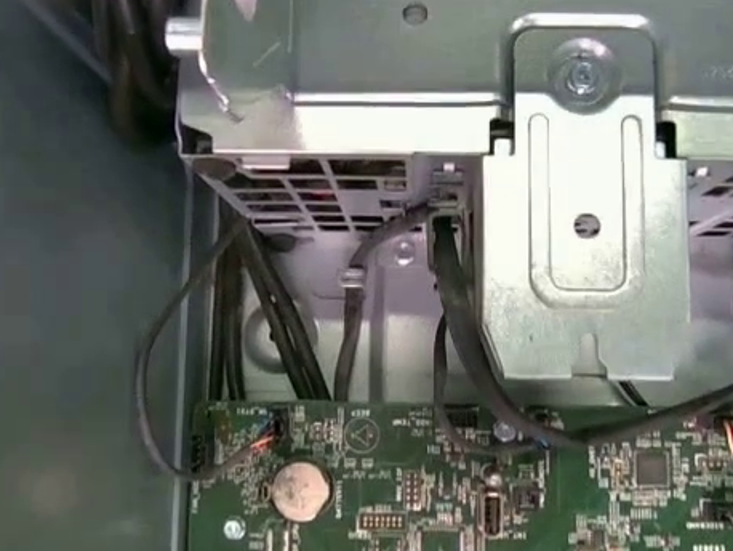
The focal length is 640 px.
the metal drive cage at (583, 252) depth value	14 cm
farther one between the point at (480, 305) and the point at (108, 84)	the point at (108, 84)
camera proximity the point at (172, 234) vs the point at (0, 233)	the point at (0, 233)
